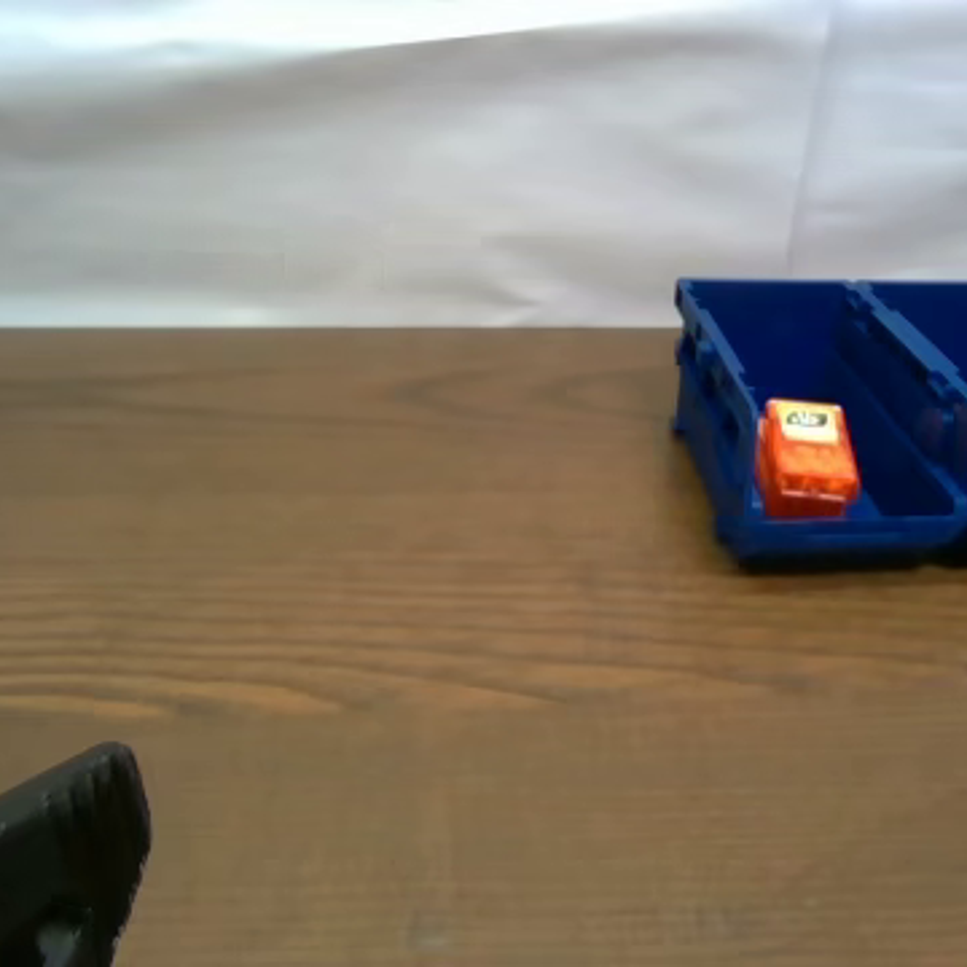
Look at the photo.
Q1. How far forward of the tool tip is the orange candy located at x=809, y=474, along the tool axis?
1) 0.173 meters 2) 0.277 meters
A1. 2

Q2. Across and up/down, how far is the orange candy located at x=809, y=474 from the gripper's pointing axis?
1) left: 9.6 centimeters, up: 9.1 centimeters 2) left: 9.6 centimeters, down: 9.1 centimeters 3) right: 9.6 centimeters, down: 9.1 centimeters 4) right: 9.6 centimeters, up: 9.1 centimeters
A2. 3

